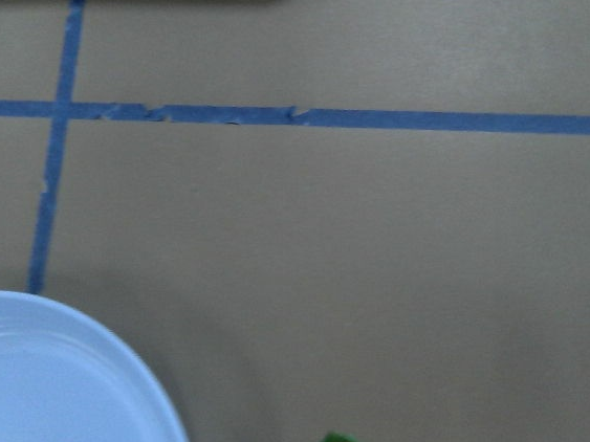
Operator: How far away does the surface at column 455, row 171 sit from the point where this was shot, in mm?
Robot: That's 242 millimeters.
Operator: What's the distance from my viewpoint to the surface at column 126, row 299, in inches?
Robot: That's 9.7 inches.
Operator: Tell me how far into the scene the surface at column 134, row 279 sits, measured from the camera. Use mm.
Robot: Looks like 247 millimeters.
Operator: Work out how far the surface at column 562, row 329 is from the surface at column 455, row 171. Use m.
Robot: roughly 0.088 meters
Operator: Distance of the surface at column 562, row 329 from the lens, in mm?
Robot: It's roughly 224 millimeters from the lens.
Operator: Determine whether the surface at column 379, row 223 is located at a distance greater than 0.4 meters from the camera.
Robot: no
